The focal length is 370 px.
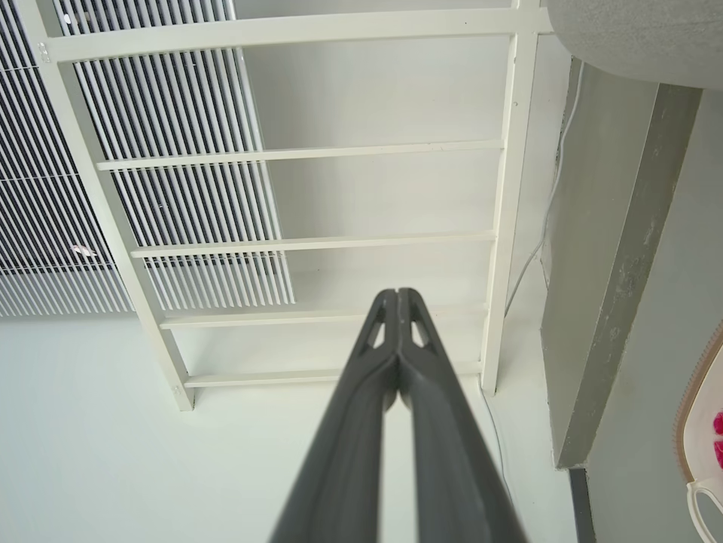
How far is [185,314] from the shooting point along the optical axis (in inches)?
41.02

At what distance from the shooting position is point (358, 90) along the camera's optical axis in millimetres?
908

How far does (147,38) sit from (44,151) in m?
0.459

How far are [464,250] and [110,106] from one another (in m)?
0.919

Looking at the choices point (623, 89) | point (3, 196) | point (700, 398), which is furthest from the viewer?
point (3, 196)

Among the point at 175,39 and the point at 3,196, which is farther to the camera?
the point at 3,196

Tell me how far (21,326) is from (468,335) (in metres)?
1.440

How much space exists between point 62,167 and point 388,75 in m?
0.825

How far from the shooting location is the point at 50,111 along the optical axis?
0.836 metres

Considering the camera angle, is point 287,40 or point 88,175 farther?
point 88,175

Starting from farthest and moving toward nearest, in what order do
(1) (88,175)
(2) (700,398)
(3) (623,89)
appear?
1. (1) (88,175)
2. (3) (623,89)
3. (2) (700,398)

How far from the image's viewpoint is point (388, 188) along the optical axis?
1.022 meters

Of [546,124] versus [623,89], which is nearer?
[623,89]

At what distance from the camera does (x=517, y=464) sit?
965mm

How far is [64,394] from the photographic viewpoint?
115.0cm

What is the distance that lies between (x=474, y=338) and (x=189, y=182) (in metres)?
0.837

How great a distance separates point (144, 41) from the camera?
0.663 meters

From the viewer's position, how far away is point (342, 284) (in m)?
1.145

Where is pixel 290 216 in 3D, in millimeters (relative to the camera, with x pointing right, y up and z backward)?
(-201, 160, -1073)

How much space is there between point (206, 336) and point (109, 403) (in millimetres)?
355

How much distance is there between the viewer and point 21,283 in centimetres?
113.9

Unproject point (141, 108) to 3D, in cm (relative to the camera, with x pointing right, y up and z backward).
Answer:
(-44.6, 33.0, -76.1)

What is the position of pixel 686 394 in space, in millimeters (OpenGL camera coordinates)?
(394, -150, -410)
